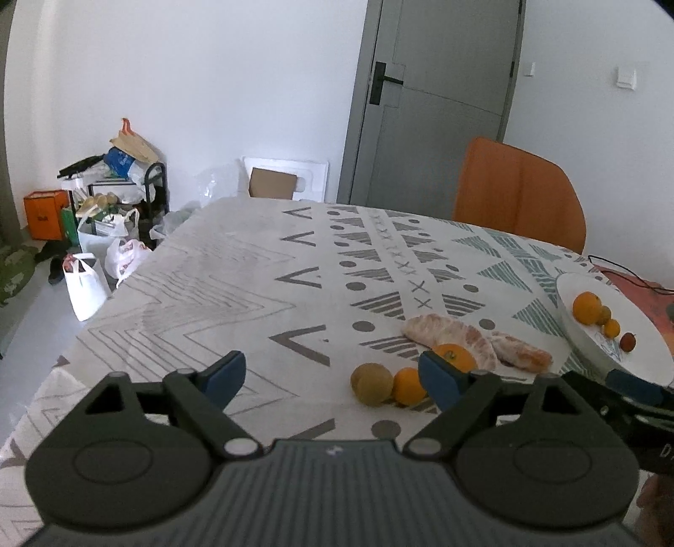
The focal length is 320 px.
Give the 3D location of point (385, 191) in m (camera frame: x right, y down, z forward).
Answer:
(0.285, -0.505, 1.697)

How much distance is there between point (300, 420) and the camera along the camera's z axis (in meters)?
0.177

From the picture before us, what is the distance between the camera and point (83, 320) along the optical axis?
3.681 ft

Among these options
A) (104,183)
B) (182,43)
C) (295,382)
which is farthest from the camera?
(104,183)

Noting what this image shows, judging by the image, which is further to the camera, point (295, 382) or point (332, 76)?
point (332, 76)

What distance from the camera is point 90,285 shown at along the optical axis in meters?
1.026

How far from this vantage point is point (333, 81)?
4.498 ft

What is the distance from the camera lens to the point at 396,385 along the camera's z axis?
19.5 cm

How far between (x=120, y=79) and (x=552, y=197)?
2172 millimetres

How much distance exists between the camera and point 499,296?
1.057ft

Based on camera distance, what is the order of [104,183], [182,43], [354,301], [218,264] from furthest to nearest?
[104,183] → [182,43] → [218,264] → [354,301]

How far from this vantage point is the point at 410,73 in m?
1.338

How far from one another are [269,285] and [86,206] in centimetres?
182.2

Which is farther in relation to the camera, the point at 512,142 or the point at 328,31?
the point at 512,142

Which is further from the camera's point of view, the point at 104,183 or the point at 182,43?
the point at 104,183

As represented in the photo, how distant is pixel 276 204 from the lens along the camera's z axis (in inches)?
18.38

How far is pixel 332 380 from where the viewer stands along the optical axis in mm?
207

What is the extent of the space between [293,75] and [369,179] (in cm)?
71.3

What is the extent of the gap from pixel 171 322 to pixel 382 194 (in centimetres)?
162.0

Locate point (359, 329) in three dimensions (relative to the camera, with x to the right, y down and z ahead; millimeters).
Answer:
(20, 39, 253)

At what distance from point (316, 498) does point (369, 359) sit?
187mm

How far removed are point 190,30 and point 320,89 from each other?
2.729 ft

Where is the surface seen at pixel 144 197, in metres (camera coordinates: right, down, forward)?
(-1.029, -0.456, 1.433)
